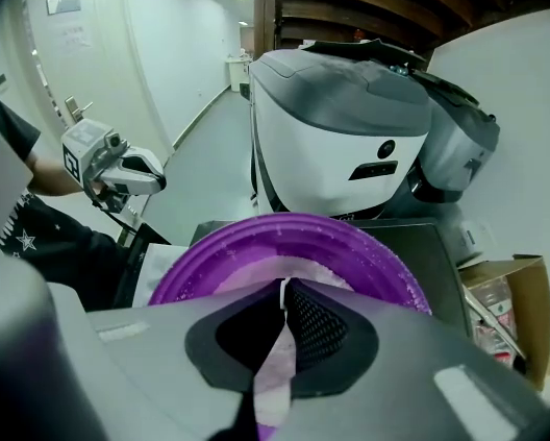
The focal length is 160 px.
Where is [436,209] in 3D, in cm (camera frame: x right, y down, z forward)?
(89.5, -3.9, 61.7)

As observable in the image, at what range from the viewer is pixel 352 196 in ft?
1.346

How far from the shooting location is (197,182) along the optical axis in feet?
5.060

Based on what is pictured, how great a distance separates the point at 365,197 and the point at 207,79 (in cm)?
347.2

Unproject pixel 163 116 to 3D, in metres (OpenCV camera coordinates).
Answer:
(-1.475, -1.279, 1.549)

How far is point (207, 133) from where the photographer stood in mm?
2071

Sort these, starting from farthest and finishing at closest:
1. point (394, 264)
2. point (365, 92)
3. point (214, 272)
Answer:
1. point (365, 92)
2. point (214, 272)
3. point (394, 264)

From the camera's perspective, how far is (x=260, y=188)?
1.876ft

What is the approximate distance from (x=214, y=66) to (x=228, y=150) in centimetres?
229.7

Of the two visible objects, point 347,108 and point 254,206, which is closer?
point 347,108

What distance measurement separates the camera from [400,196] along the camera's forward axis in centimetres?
65.9

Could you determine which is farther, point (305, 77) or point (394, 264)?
point (305, 77)

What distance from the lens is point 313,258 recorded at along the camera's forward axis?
146 millimetres

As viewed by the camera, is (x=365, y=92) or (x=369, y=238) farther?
(x=365, y=92)

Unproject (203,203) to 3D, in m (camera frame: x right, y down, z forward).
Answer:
(-0.662, -0.145, 1.403)

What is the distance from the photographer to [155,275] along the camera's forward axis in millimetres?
288

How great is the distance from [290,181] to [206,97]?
126.79 inches

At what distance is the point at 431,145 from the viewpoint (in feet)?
1.456

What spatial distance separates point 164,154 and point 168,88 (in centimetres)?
93.0

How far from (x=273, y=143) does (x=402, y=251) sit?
37.3cm

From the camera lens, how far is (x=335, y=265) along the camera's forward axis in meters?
0.136

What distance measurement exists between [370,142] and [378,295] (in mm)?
299

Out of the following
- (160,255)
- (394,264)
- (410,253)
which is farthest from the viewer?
(160,255)
